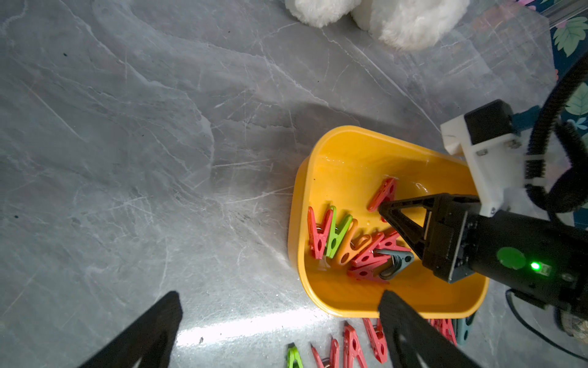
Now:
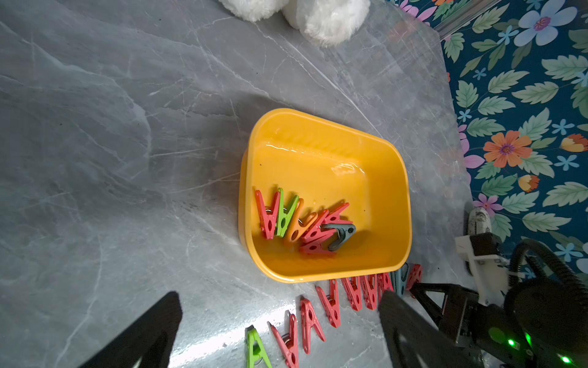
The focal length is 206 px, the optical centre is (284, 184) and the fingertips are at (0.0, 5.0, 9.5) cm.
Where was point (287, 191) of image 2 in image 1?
[341, 210]
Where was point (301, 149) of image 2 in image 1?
[360, 165]
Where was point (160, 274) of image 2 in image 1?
[213, 280]
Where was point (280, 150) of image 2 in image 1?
[337, 165]
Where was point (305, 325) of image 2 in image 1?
[348, 354]
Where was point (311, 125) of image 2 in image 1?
[376, 143]
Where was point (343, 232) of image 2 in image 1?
[399, 260]
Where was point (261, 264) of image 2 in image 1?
[307, 284]
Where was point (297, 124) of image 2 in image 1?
[360, 142]
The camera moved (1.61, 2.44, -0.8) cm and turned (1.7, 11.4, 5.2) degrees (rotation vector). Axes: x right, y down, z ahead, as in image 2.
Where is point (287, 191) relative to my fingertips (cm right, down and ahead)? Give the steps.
Same point in image 1: (341, 210)
Lens distortion: small, but non-square pixels can throw off triangulation
Depth by eye ≈ 27.2 cm
Right of the camera = (x − centre x) × depth / focal length = (287 − 284) × 27.2 / 206 = 0.4 cm
Down from the camera = (y − centre y) × depth / focal length = (191 − 184) × 27.2 / 206 = 0.9 cm
Offset = (right, down, depth) − fingertips = (0.4, 0.9, 27.2) − (0.0, 5.0, 9.5) = (0.4, -4.1, 17.7) cm
Between the fingers? no
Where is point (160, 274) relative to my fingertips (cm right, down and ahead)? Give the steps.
Same point in image 1: (213, 280)
Lens distortion: small
With the camera's turn undone = (213, 280) rotated by (-1.7, -11.4, -5.2) degrees = (172, 306)
Parallax in y = 306 − 274 = 32 px
Pixels from centre = 306 − 184 = 122 px
Depth = (focal length × move down − pixels from centre × move ahead) / parallax = (206 × 2.44 − 122 × (-0.8)) / 32 = (502.64 − (-97.6)) / 32 = 600.24 / 32 = 18.8 cm
Right of the camera ≈ -11.4 cm
Down from the camera ≈ 7.7 cm
Offset = (right, down, depth) − fingertips = (-11.4, 7.7, 18.8) − (0.0, 5.0, 9.5) = (-11.4, 2.7, 9.3) cm
Between the fingers? no
